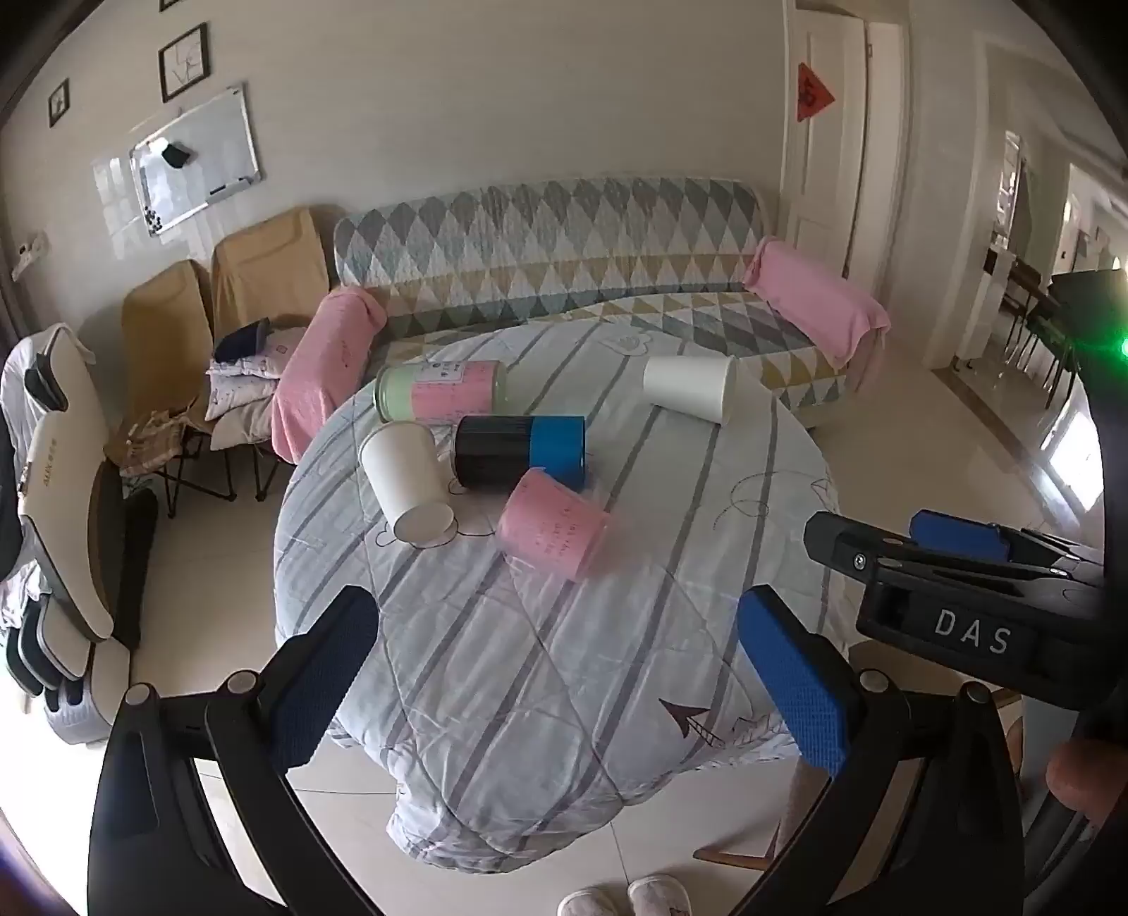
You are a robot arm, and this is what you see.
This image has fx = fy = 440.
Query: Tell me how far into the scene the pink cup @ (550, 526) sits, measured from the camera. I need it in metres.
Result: 0.291 metres.
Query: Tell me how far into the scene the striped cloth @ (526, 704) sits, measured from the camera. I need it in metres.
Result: 0.252 metres.
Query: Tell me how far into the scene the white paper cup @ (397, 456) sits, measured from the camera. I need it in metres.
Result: 0.342 metres.
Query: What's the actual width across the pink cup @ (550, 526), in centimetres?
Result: 6.7 centimetres.
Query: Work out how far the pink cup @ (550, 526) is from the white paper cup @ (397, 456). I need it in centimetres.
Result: 14.5 centimetres.
